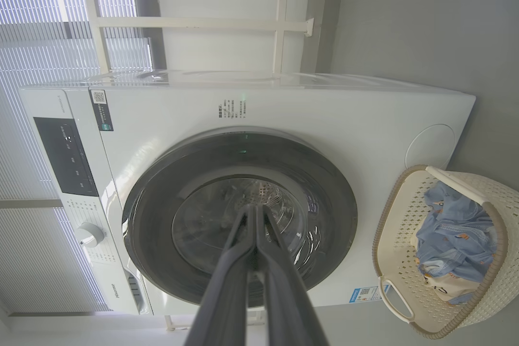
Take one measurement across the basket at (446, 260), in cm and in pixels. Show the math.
Actual size ≈ 30.3 cm
Opposite edges: (408, 322), (495, 181)
Apparent size = √((495 − 408)² + (322 − 181)²) = 166 px
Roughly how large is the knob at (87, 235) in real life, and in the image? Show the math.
Actual size ≈ 5.6 cm
Opposite edges: (79, 243), (98, 227)
Apparent size = √((98 − 79)² + (243 − 227)²) = 25 px
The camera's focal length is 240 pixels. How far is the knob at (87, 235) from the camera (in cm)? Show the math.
Distance = focal length × actual size ÷ apparent size = 240 × 5.6 ÷ 25 = 53.8 cm
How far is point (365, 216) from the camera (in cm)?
53.8
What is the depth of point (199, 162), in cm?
40.2
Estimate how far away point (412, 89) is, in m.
0.45
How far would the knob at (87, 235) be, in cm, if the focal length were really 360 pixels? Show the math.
Distance = focal length × actual size ÷ apparent size = 360 × 5.6 ÷ 25 = 80.6 cm
